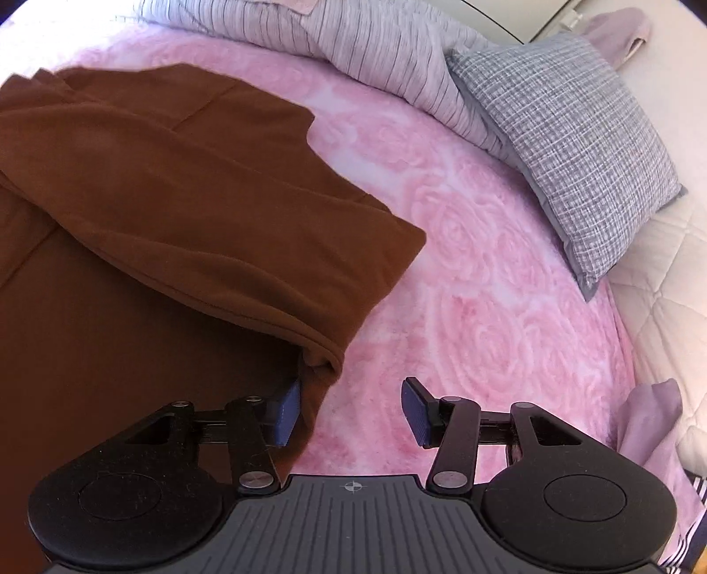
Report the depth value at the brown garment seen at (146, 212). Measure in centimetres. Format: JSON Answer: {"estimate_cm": 17.5}
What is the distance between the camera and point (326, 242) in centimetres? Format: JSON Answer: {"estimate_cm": 20.8}
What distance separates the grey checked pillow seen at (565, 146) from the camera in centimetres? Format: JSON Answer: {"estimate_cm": 35.3}
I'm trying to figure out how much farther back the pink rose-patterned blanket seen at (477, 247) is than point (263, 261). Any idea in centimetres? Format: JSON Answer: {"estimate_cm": 13.9}
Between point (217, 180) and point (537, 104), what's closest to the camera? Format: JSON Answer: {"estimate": "point (217, 180)"}
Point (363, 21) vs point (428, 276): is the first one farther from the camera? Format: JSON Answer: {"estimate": true}
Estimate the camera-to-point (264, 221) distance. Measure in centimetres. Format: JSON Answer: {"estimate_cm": 20.3}
